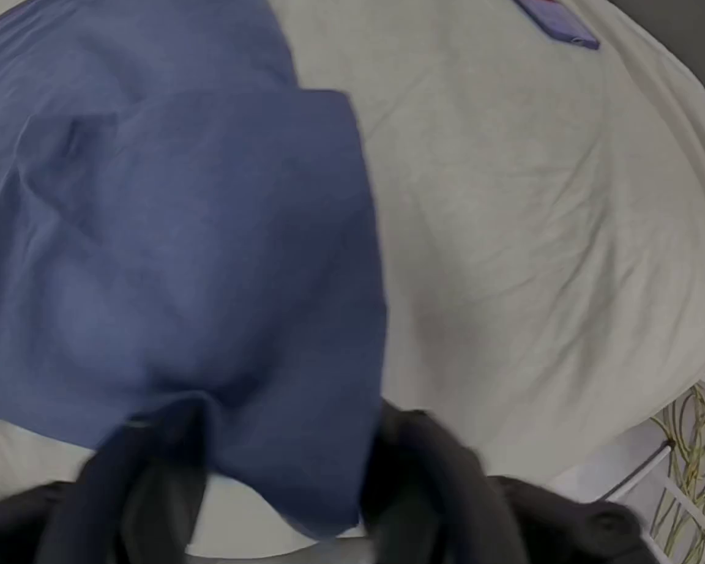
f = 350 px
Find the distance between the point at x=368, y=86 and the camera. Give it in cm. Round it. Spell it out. Seventeen centimetres
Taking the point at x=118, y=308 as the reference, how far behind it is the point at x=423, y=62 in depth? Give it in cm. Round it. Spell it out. Four centimetres
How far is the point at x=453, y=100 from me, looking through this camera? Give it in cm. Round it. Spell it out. Eighteen centimetres
